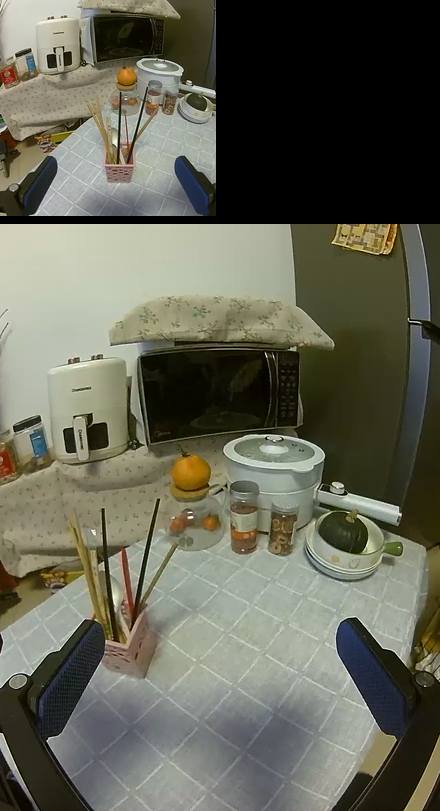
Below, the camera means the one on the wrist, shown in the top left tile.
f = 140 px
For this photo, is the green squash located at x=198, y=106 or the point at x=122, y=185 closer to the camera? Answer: the point at x=122, y=185
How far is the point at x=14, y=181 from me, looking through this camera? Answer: around 58 cm
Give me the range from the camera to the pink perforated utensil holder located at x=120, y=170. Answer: around 32 cm
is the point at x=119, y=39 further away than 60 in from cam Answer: no
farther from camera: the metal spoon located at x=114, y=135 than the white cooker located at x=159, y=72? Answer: no
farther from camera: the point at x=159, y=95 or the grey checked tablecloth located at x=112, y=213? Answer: the point at x=159, y=95
